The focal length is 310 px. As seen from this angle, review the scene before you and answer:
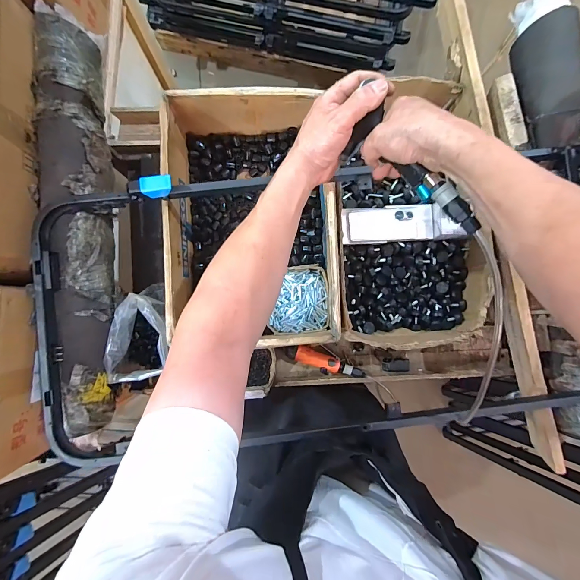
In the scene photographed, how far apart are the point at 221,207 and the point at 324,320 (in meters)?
0.381

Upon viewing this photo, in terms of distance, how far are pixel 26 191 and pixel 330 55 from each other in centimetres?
129.9

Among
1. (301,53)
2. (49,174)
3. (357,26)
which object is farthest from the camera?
(301,53)

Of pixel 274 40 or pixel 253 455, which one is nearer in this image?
pixel 253 455

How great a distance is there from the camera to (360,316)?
773 mm

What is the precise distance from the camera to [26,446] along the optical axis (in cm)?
60.5

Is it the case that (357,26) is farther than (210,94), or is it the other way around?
(357,26)

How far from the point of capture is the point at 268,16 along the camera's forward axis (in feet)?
3.784

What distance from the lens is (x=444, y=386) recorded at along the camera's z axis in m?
1.466

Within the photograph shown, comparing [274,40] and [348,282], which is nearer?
[348,282]

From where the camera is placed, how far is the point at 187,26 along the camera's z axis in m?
1.346

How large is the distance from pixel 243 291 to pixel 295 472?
398 mm

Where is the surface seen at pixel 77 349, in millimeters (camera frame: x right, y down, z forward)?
(-415, 117, 614)

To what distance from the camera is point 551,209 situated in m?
0.271

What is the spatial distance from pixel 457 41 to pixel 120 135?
850mm

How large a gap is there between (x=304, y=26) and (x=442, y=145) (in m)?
1.308

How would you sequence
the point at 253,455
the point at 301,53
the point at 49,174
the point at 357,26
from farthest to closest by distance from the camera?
the point at 301,53 → the point at 357,26 → the point at 49,174 → the point at 253,455

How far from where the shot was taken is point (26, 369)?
0.603 metres

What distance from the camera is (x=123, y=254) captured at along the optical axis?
0.998 metres

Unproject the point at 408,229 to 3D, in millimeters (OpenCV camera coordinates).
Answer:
(278, -142, 737)

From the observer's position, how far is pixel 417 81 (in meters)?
0.704

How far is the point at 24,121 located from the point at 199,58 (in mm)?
1239

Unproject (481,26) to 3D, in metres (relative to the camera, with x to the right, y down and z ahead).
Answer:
(1.006, -1.382, 1.648)
